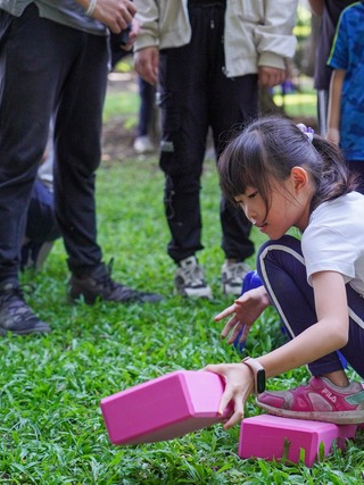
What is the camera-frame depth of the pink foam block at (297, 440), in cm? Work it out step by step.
Edges: (241, 422), (353, 436)
Real size across the line of sight ≈ 26.3 cm
Apparent size = √((353 - 241)² + (436 - 422)²) = 113 px
Focal length ≈ 920 px
Depth = focal length · real size / apparent size = 920 · 26.3 / 113 = 214.1 cm
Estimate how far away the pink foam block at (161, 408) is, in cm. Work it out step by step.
Edges: (106, 427), (224, 388)
Real size across the line of sight ≈ 25.8 cm
Apparent size = √((224 - 106)² + (427 - 388)²) = 124 px
Depth = focal length · real size / apparent size = 920 · 25.8 / 124 = 191.4 cm
